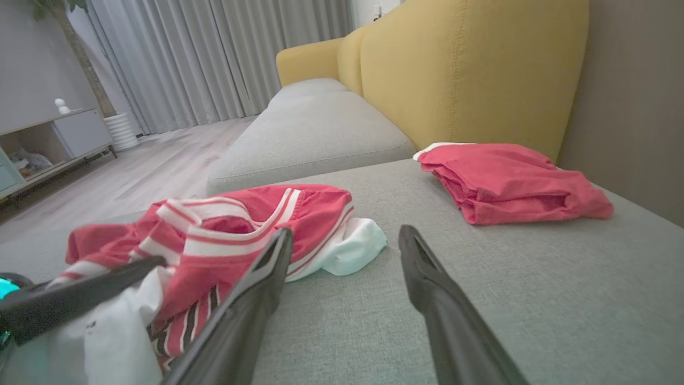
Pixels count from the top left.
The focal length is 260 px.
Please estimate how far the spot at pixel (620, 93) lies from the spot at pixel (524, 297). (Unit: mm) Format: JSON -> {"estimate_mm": 546}
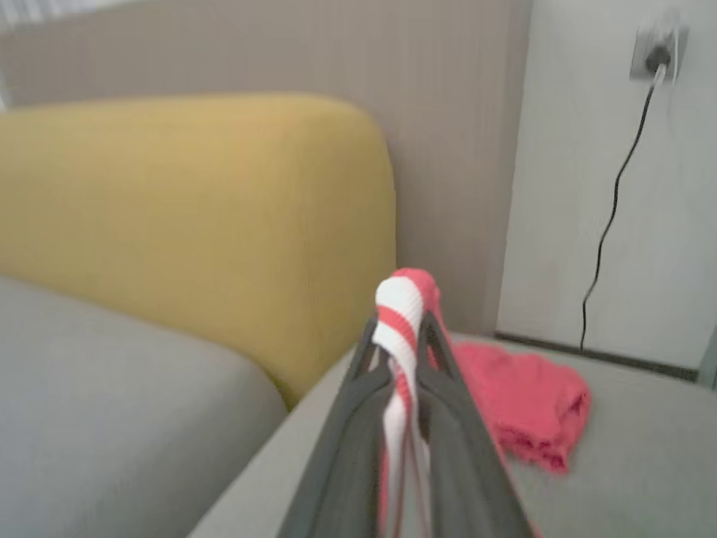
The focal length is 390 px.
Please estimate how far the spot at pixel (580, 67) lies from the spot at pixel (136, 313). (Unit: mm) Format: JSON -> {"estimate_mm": 972}
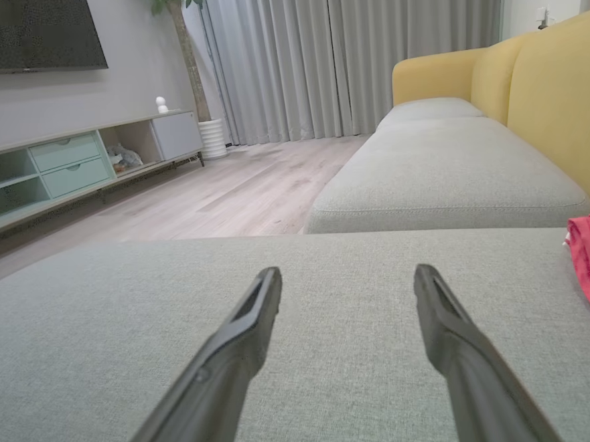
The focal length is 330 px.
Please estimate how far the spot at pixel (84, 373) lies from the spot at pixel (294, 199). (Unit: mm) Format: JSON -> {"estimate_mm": 1620}
